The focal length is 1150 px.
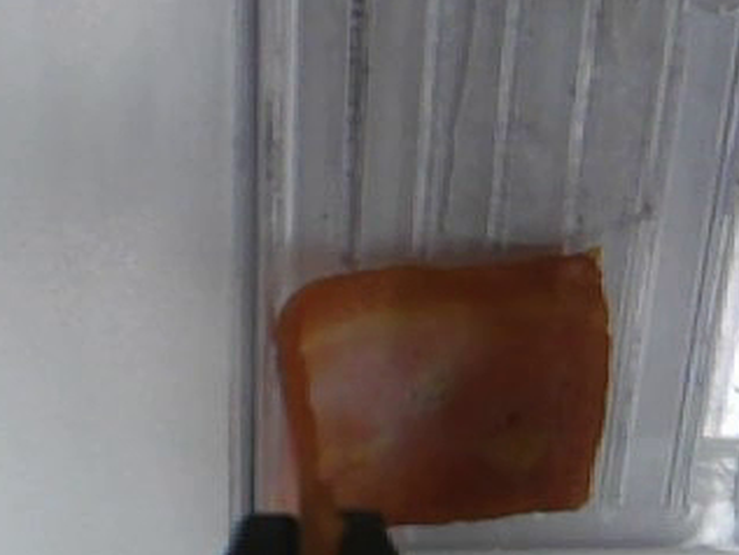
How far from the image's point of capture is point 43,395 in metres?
0.173

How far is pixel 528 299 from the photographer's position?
17.1 centimetres

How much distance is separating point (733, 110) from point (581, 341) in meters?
0.039

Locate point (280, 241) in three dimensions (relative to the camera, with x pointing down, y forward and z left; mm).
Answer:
(-5, 169, 13)

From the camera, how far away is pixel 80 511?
0.181 m

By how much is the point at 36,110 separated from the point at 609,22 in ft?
0.265

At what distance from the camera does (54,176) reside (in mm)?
162

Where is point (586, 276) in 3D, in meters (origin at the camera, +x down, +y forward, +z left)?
(0.000, 0.173, -0.032)

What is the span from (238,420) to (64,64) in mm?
60

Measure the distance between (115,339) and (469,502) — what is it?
0.060m

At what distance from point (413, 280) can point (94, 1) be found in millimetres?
60

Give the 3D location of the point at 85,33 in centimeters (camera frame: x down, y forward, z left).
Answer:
(-3.3, 15.5, 3.9)

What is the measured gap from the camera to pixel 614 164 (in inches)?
6.73

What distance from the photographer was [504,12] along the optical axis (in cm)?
16.1

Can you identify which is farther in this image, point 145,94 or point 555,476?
point 555,476

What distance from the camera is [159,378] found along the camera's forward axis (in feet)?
0.572

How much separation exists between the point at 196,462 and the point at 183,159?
4.9cm

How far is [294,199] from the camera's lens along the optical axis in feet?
0.548

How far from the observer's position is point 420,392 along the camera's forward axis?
17.3cm
